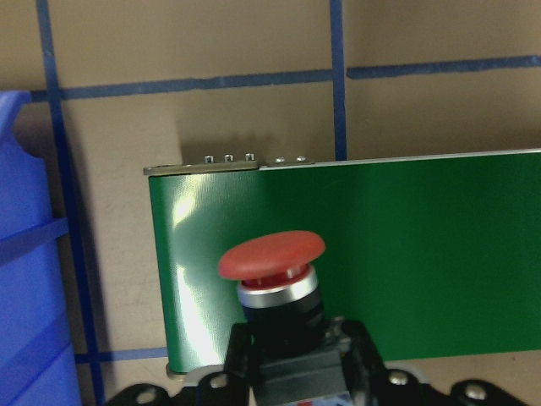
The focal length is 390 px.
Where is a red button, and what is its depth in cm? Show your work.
Location: (269, 255)
Edge pixels: (218, 266), (324, 245)
Apparent span = √((324 − 218)² + (266 − 245)²) = 108 px
Actual span ≈ 3.9 cm
Depth = focal length × actual span ÷ apparent span = 390 × 3.9 ÷ 108 = 14.1 cm
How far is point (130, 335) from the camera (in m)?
0.367
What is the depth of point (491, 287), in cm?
29.2
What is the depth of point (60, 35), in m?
0.321
